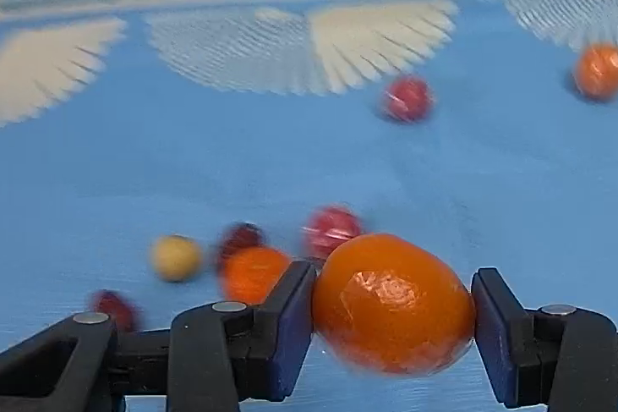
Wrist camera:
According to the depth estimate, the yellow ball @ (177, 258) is 318 mm from the camera.
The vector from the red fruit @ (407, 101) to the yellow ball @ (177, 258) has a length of 187 mm.
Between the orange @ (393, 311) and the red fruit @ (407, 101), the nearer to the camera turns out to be the orange.
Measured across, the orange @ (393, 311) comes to 34 mm.
